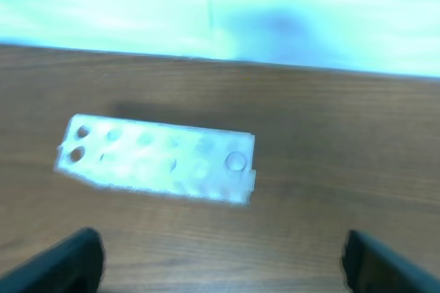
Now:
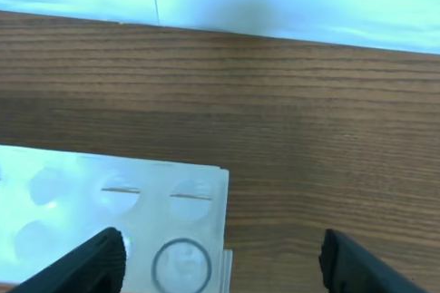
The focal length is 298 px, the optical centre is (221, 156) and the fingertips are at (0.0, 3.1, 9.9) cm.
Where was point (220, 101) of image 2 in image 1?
[250, 106]
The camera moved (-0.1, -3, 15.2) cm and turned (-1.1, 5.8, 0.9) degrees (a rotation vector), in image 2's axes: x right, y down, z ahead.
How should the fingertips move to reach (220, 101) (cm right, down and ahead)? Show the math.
Same point in image 1: (250, 106)
Lens distortion: small
Without the rotation = (250, 106) rotated by (1.1, -5.8, -0.9) degrees = (219, 100)
Shift in x = 219 - 220 = -1 px, too small to triangulate
Estimated depth ≈ 24.4 cm
Right of the camera = (x - centre x) × depth / focal length = (220 - 221) × 24.4 / 298 = -0.1 cm
Down from the camera = (y - centre y) × depth / focal length = (101 - 156) × 24.4 / 298 = -4.5 cm
Offset = (right, down, depth) - fingertips = (-0.1, -4.5, 24.4) - (0.0, 3.1, 9.9) = (-0.1, -7.6, 14.5) cm
Between the fingers? no
